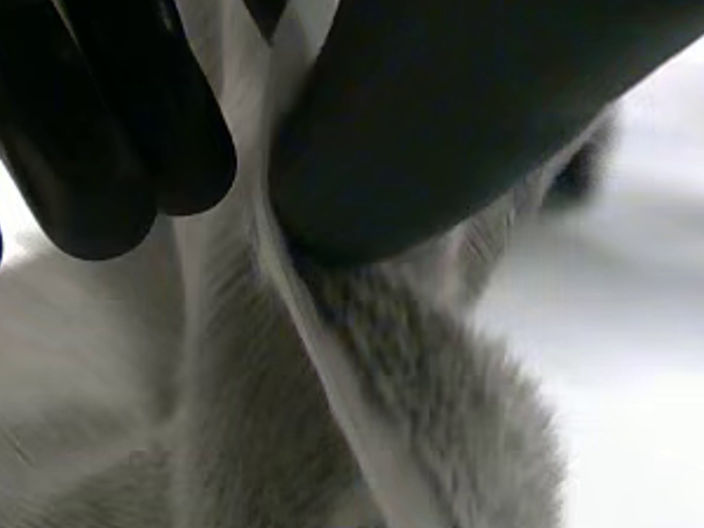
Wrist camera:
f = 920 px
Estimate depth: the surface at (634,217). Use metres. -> I'd estimate 0.442 m.
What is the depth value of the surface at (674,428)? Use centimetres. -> Maybe 32.7 cm.
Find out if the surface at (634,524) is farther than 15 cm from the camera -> Yep
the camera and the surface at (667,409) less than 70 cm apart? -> Yep
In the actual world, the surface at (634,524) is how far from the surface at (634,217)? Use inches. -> roughly 7.3 in
